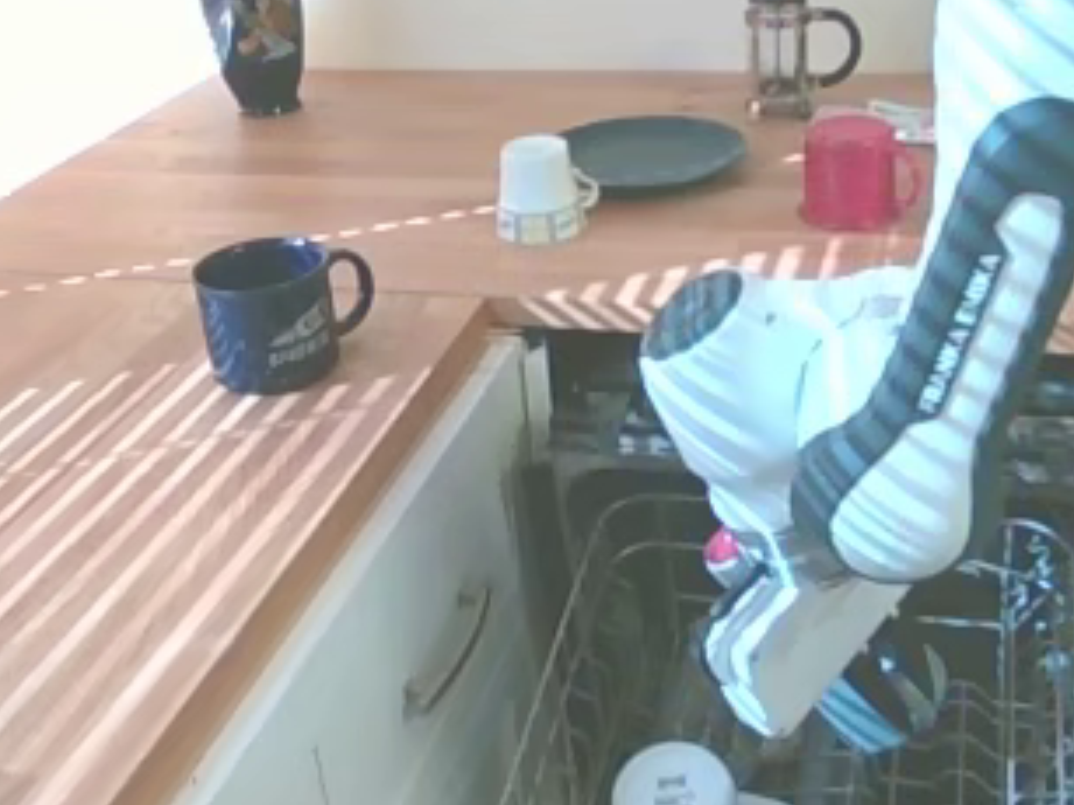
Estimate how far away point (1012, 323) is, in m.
0.593
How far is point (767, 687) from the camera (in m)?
0.784
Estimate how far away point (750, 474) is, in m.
0.739
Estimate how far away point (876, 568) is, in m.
0.652
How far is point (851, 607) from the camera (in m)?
0.815
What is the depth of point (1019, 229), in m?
0.575
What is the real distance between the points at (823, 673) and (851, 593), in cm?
4.9
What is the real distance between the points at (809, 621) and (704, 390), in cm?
17.9
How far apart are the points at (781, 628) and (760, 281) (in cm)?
20.5
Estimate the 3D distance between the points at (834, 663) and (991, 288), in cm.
32.1
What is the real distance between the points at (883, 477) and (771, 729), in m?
0.238
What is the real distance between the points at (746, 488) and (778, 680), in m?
0.126
